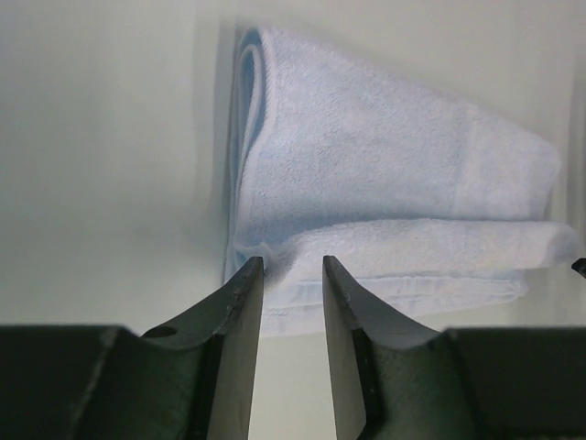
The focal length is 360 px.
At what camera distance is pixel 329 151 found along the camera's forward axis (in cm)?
23.0

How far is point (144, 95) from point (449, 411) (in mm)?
183

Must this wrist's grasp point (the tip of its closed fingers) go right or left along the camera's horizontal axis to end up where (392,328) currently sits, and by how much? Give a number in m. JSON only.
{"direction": "right", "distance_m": 0.023}

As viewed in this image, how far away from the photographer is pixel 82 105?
16.0cm

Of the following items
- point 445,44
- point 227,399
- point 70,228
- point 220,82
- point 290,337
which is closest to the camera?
point 227,399

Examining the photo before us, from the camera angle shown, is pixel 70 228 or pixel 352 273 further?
pixel 352 273

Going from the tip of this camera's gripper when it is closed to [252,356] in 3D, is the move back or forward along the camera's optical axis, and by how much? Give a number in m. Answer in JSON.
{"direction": "back", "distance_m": 0.043}

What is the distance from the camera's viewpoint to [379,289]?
25.6 centimetres

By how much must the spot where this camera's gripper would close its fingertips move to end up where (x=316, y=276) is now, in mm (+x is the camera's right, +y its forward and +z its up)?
(14, 63, -14)

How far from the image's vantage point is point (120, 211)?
0.556 ft

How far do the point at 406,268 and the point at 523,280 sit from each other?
0.194 metres

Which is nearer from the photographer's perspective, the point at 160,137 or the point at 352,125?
the point at 160,137

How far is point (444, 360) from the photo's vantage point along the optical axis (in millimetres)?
35

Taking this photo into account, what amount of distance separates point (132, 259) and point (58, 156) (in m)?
0.056

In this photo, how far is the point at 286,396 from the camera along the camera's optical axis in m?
0.223

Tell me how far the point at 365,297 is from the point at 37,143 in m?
0.150

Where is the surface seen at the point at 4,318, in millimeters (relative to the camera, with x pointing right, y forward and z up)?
(-122, 148, -40)

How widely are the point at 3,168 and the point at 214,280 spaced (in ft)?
0.346

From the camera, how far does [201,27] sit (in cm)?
18.7

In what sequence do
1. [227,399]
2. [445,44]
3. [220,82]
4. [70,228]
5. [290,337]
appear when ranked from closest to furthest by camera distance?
[227,399], [70,228], [220,82], [290,337], [445,44]

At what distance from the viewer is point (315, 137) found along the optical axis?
0.222 meters

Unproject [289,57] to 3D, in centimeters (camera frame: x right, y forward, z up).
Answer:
(-0.3, 19.5, 9.1)

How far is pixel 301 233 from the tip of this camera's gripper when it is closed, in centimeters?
5.7

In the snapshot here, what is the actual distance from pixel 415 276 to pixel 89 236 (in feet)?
0.713

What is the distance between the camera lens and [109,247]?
167 millimetres

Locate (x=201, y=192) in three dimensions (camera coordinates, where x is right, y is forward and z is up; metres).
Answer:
(-0.050, 0.190, 0.016)
